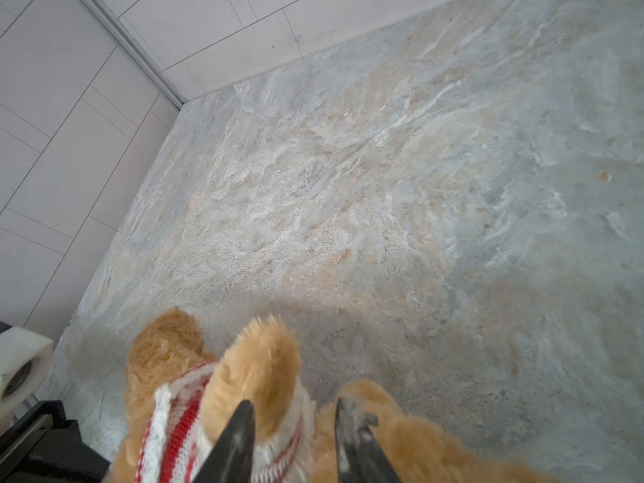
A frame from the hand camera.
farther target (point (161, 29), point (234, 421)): point (161, 29)
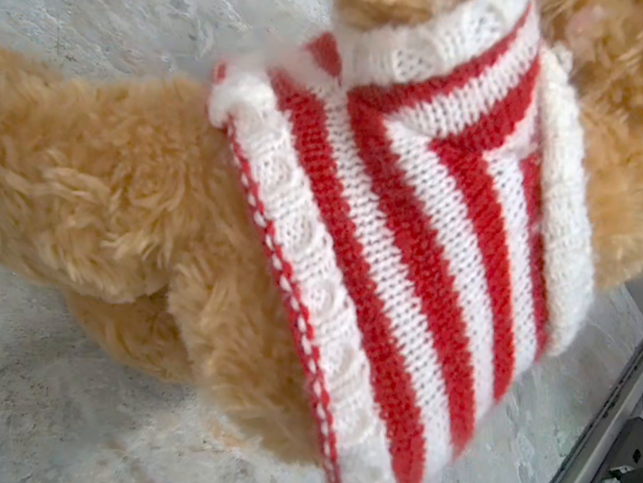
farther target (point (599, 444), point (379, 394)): point (599, 444)
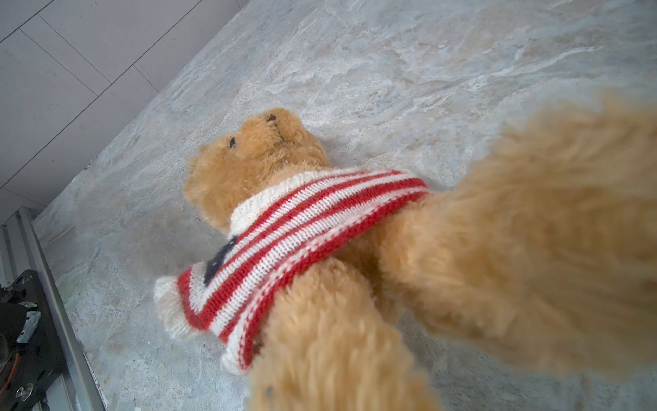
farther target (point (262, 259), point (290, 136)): point (290, 136)
